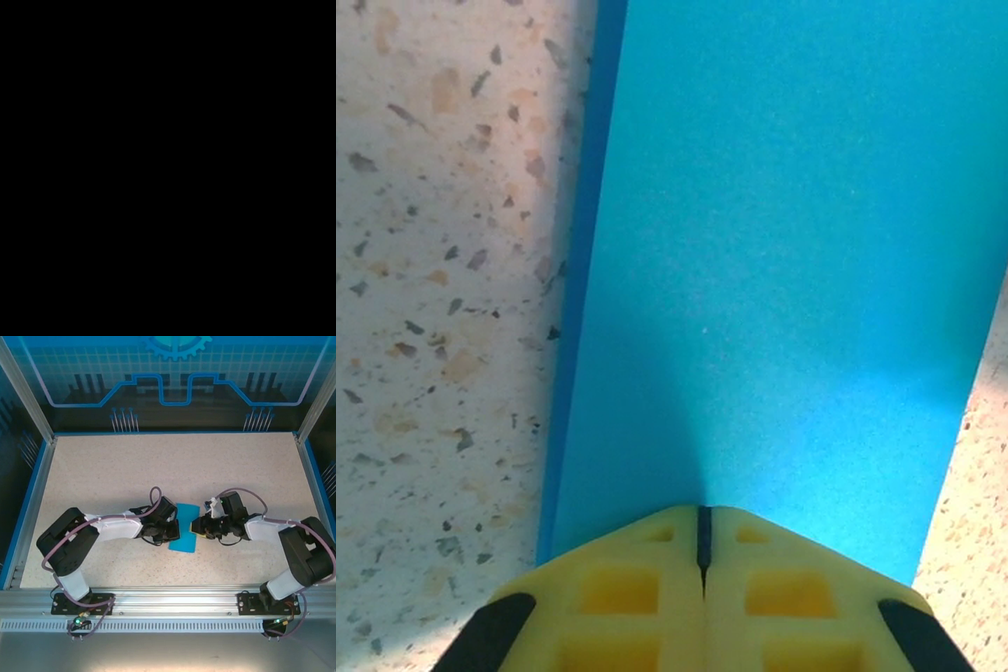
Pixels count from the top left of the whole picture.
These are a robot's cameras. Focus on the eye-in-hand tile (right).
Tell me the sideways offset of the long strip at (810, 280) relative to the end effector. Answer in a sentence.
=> The left/right gap between the gripper fingers and the long strip at (810, 280) measures 19 mm right.
